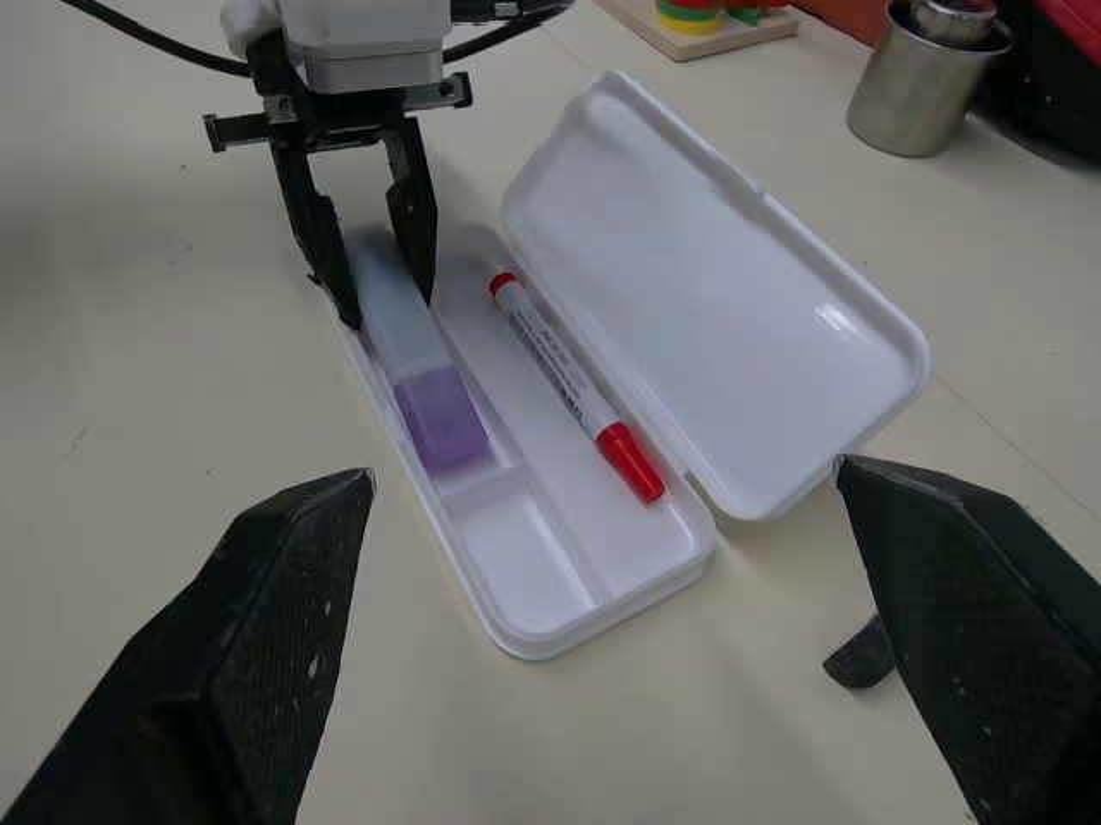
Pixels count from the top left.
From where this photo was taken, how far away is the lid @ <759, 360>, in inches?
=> Roughly 9.5 inches.
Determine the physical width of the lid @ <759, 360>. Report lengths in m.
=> The lid @ <759, 360>: about 0.089 meters.
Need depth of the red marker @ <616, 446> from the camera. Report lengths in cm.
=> It's roughly 25.9 centimeters from the lens.
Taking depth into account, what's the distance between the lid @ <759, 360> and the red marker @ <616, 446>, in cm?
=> 6.1 centimeters or so.
